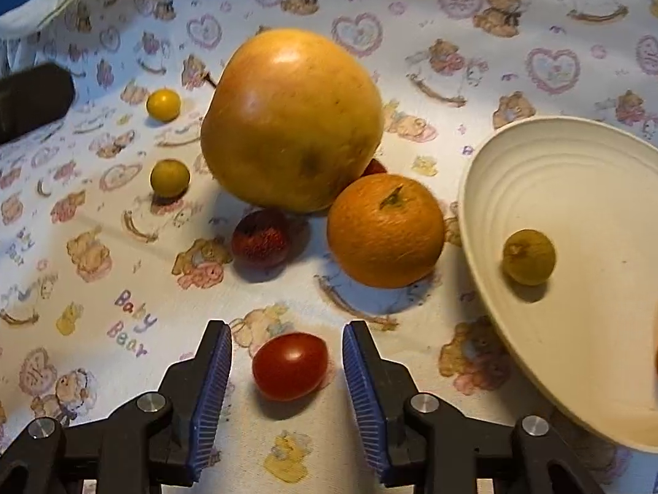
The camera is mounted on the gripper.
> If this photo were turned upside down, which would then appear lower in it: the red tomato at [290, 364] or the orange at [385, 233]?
The orange
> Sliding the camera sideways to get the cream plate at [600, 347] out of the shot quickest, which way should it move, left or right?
Left
